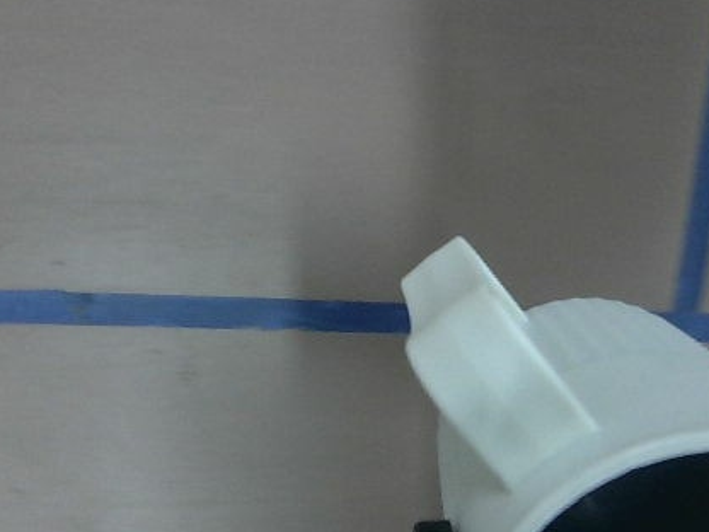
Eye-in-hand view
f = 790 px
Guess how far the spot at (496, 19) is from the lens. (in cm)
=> 24.5
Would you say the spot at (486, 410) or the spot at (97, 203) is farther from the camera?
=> spot at (97, 203)
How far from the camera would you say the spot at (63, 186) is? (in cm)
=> 24.3
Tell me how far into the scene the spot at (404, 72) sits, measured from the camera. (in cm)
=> 24.5
